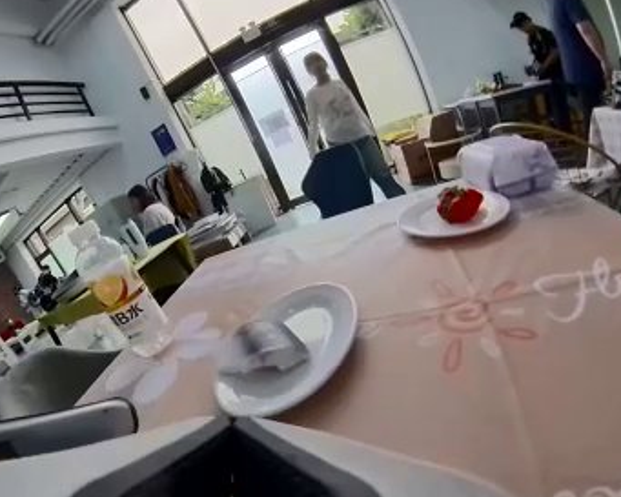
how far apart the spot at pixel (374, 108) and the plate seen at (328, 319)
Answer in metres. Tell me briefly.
From the spot at pixel (374, 108) to the plate seen at (328, 319) it is 4.317 m.
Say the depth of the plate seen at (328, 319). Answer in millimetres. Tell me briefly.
The camera is separated from the plate seen at (328, 319) by 265 mm.
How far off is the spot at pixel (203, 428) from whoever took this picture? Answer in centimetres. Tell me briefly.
The spot at pixel (203, 428) lies at roughly 8.1 cm from the camera.
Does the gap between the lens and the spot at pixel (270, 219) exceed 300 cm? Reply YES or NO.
YES.
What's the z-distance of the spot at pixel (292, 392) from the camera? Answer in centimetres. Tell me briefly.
The distance from the camera to the spot at pixel (292, 392) is 18.7 cm.
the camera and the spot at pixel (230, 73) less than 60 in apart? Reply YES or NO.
NO.
